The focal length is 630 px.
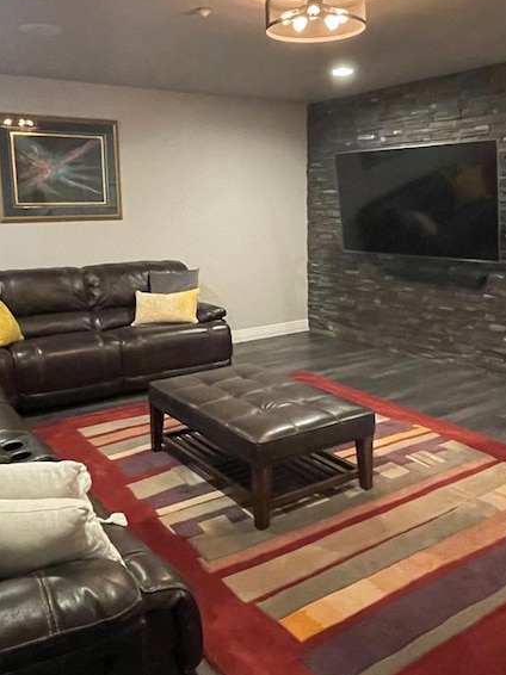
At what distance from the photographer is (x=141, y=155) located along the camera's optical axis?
5.59m

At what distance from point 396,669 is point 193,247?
455 centimetres

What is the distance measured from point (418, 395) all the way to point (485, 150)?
181 centimetres

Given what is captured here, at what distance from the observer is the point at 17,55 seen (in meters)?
4.17

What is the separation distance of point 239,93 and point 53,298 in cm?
252

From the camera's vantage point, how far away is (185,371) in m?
4.85

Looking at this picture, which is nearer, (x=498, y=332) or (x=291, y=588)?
(x=291, y=588)

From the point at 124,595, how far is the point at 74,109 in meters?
4.63

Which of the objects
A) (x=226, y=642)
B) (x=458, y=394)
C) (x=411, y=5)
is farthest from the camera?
(x=458, y=394)

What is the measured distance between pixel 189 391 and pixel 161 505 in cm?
60

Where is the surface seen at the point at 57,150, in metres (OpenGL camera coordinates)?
(-1.59, 1.53, -5.18)

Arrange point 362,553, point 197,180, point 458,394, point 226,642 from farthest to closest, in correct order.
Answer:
point 197,180
point 458,394
point 362,553
point 226,642

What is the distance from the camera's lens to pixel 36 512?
4.90ft

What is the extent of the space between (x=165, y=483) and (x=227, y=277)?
10.8ft

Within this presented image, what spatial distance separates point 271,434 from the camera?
108 inches

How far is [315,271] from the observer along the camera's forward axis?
6.63 m

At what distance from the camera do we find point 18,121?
4.98m

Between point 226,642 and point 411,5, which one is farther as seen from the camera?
point 411,5

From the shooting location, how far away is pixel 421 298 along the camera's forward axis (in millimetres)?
5511

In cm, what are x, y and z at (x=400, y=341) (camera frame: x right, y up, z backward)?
(134, -4, -575)

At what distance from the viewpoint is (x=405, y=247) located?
536 cm

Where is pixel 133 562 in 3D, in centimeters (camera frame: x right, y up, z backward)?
(-32, -60, -172)

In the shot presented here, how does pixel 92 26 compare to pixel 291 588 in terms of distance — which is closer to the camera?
pixel 291 588
